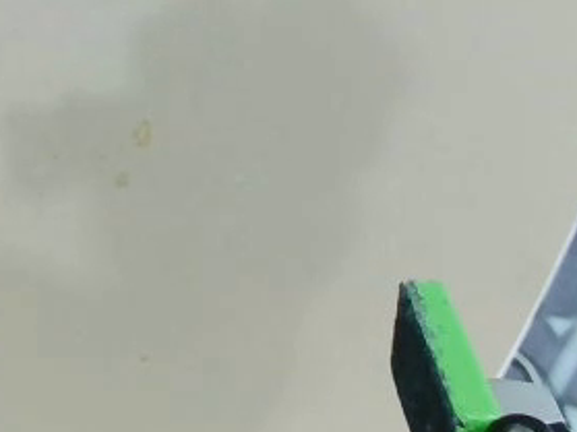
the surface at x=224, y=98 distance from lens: 32.2 centimeters
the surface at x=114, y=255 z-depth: 33.5 centimeters
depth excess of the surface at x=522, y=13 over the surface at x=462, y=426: 24.1 centimeters
